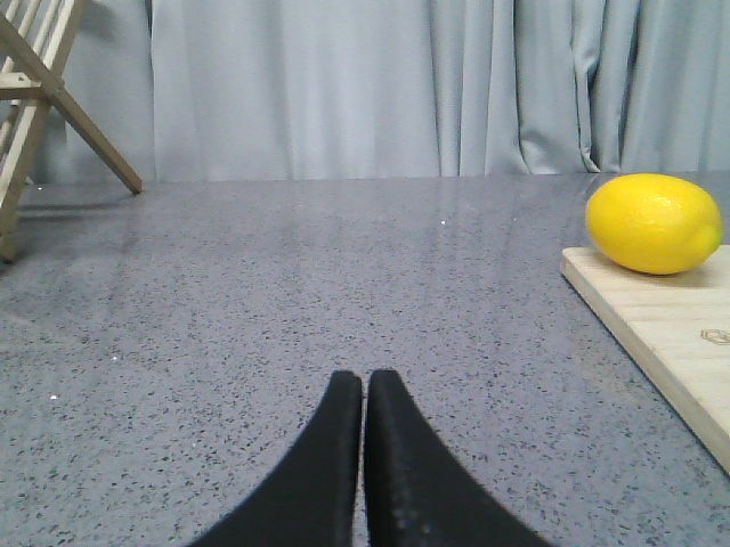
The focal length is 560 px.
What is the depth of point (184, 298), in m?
0.407
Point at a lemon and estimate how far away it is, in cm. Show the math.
Location: (655, 222)
Opposite edges: (654, 173), (654, 274)
Apparent size = 274 − 173 = 101 px
Physical size ≈ 6.5 cm
Distance from the camera = focal length × physical size / apparent size = 560 × 6.5 / 101 = 36.0 cm
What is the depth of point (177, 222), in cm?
57.8
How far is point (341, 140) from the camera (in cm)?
73.7
